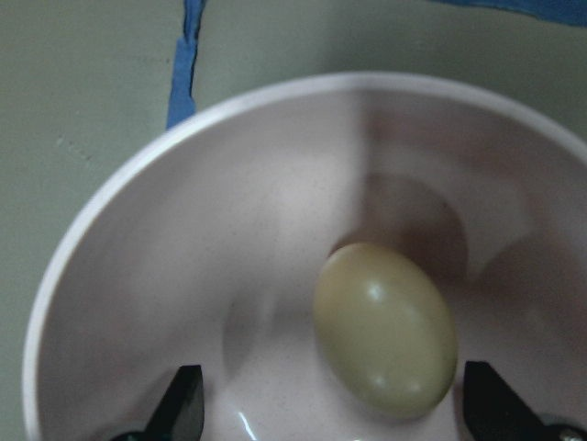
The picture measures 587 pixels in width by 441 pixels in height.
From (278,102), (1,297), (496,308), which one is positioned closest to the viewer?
(278,102)

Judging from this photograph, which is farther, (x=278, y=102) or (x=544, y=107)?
(x=544, y=107)

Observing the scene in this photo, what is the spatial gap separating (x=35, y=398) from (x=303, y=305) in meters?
0.088

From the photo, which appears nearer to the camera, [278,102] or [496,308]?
[278,102]

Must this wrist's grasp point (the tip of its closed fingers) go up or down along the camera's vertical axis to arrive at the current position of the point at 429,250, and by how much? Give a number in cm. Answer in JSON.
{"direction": "up", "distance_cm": 4.7}

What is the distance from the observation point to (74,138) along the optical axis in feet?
0.518

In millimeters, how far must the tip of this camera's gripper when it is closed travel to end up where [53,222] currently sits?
120

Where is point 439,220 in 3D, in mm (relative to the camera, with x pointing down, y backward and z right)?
(0, -146, 49)

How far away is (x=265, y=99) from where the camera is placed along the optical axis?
12.1cm

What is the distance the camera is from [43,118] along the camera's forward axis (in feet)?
0.515

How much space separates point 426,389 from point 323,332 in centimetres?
3.4

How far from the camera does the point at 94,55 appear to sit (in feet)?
0.500

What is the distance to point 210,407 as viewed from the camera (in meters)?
0.152

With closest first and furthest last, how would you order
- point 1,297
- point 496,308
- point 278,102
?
point 278,102 → point 496,308 → point 1,297

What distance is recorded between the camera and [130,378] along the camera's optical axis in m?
0.127

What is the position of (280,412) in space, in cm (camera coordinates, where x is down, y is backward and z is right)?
(7.3, -16.3, -0.6)

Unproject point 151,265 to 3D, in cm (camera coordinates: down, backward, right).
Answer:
(1.3, -12.8, -4.3)

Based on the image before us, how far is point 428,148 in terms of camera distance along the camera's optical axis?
134 mm

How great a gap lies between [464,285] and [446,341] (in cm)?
3.0

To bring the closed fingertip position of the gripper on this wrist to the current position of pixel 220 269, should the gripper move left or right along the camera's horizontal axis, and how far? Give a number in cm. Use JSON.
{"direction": "left", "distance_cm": 3.8}

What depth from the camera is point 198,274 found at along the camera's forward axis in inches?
5.59

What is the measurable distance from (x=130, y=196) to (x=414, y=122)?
0.275ft

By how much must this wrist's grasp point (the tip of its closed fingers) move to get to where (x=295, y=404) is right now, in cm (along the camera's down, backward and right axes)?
(1.3, -0.4, -1.2)

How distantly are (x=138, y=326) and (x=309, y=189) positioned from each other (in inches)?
2.71

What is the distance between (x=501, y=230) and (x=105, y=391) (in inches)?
5.07

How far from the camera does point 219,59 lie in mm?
152

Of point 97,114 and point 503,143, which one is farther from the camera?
point 97,114
